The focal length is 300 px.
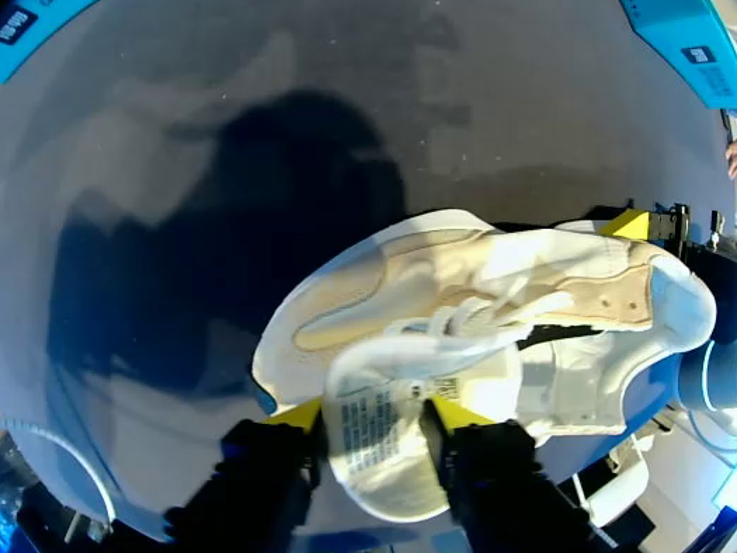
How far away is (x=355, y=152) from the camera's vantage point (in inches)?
6.16

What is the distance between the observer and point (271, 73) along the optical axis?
13.7cm

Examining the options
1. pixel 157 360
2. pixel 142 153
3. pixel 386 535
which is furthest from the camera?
pixel 386 535

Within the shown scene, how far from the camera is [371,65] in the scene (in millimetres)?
144

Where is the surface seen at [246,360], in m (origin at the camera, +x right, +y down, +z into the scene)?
(-0.079, 0.053, 0.175)

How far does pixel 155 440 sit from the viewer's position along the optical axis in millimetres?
178

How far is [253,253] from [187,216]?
48 millimetres

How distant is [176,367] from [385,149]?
0.20 meters

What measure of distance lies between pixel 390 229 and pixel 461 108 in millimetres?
92

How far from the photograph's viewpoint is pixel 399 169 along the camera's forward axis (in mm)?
162

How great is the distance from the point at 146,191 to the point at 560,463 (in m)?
0.52

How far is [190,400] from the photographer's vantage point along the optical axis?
0.17m

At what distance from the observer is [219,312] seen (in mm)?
165

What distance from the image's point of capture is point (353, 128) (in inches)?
6.02

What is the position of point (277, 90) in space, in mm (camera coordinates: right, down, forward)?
(-53, -107, 140)

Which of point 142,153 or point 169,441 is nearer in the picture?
point 142,153

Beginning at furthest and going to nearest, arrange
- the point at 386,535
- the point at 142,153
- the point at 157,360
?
1. the point at 386,535
2. the point at 157,360
3. the point at 142,153

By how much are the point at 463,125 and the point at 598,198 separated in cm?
14.0

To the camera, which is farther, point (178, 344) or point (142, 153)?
point (178, 344)

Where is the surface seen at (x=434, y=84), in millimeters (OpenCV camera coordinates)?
(39, -118, 152)

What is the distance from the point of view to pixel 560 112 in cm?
16.6

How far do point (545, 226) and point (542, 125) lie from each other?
0.08 metres

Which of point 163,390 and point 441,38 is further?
point 163,390
